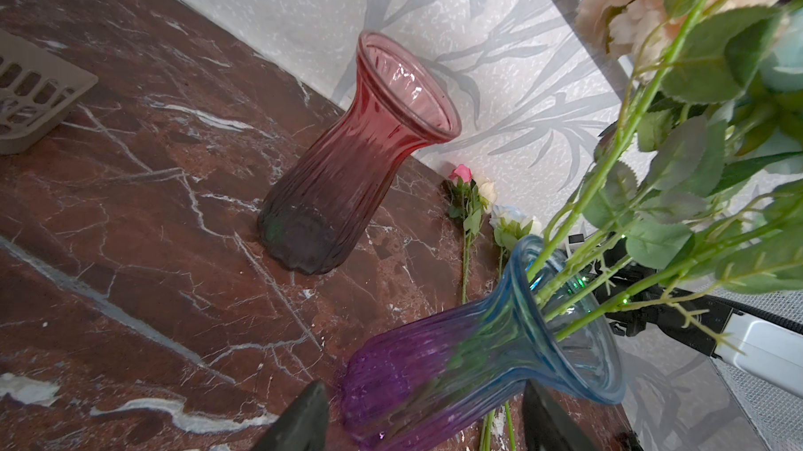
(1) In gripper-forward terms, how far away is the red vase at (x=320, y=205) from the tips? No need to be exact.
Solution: 187 millimeters
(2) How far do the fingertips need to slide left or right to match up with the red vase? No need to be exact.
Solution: left: 90 millimeters
